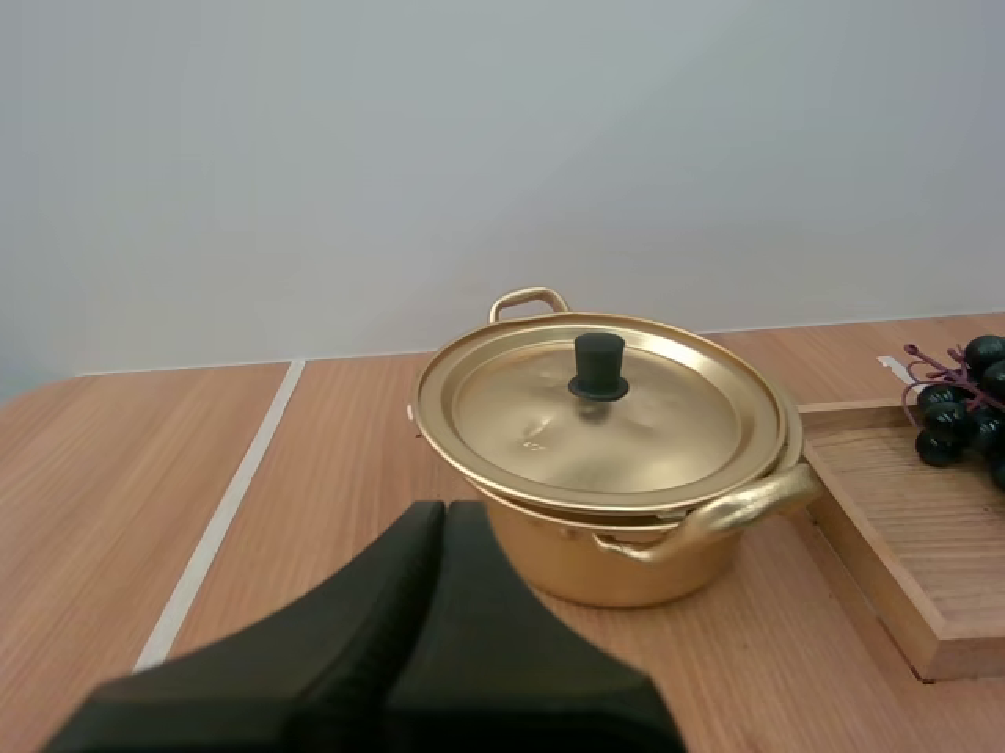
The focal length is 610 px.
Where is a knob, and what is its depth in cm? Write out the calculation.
Location: (597, 364)
Edge pixels: (598, 333), (598, 402)
Span in pixels = 402 - 333 = 69 px
Actual span: about 3.1 cm
Depth = focal length * actual span / span in pixels = 610 * 3.1 / 69 = 27.4 cm
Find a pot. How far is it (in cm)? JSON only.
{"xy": [589, 573], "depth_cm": 24.9}
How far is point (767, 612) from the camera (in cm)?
26.5
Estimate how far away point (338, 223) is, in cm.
43.9
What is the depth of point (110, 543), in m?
0.32
